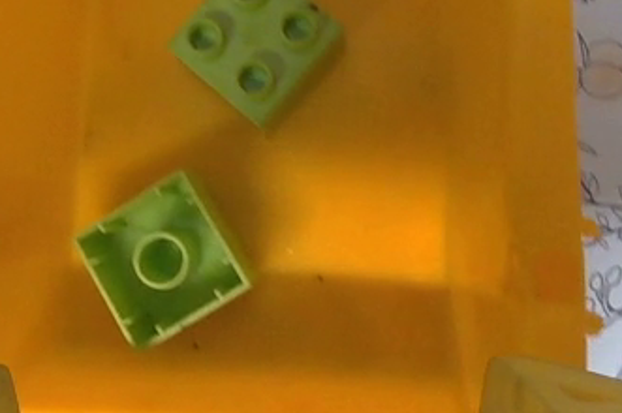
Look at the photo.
Which horizontal direction does the small green brick at <258, 40> take toward the orange bin at <404, 214> in this image, right or left?
a. right
b. left
a
Looking at the picture, would you say the small green brick at <258, 40> is left or right of the green lego at <162, 258>?
a. right
b. left
a
Moving the green lego at <162, 258> toward the small green brick at <258, 40>: up or down, as seen in the picture?
a. up
b. down
a
Image question: is the small green brick at <258, 40> up or down from the orange bin at <404, 214>?
a. up
b. down
a
